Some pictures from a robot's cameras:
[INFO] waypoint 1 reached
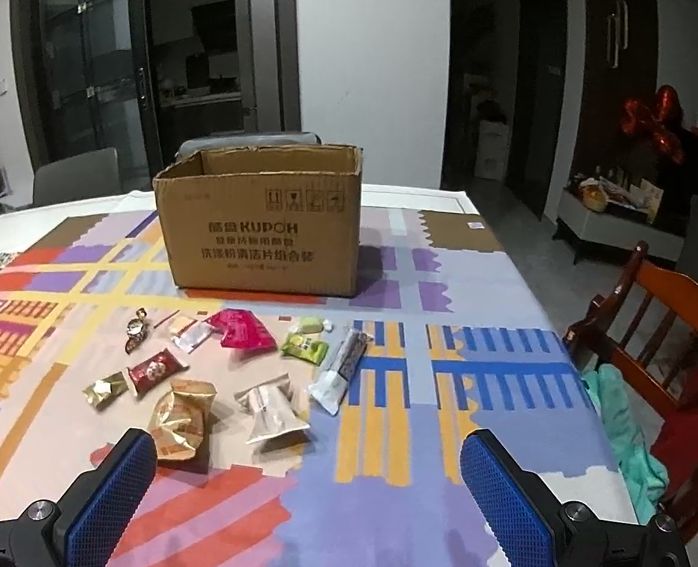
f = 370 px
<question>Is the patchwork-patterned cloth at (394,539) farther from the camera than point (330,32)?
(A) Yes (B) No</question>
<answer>B</answer>
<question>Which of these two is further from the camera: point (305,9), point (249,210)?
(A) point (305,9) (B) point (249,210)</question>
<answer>A</answer>
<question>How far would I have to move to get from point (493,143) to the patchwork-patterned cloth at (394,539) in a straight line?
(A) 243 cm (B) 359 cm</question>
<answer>B</answer>
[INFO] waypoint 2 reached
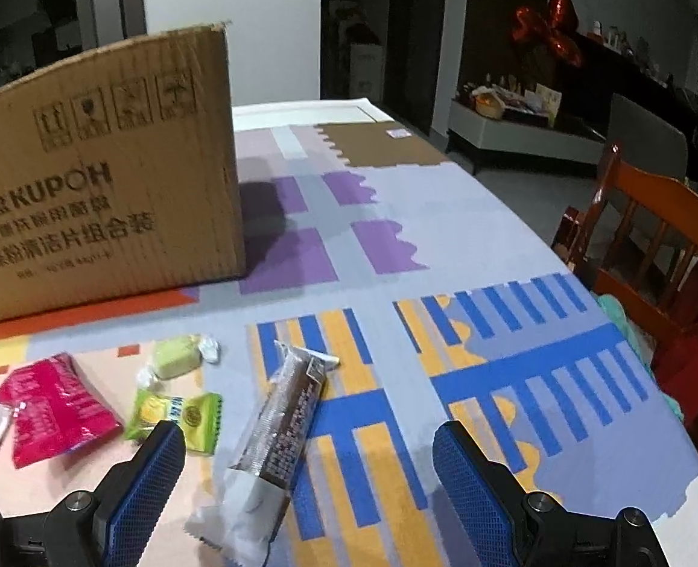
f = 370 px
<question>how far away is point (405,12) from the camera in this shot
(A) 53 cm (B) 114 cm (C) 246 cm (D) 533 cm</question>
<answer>C</answer>
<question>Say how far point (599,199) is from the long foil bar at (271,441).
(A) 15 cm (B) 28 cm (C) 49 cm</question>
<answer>C</answer>
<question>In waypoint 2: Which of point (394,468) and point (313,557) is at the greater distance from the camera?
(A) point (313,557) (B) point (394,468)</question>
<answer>B</answer>
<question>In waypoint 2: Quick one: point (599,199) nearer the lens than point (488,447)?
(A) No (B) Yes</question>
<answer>A</answer>
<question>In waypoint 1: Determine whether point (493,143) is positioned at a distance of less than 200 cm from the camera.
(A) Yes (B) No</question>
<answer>B</answer>
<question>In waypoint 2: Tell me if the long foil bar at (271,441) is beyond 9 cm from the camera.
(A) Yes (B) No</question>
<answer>A</answer>
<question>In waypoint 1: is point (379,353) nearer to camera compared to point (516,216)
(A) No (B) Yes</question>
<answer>B</answer>
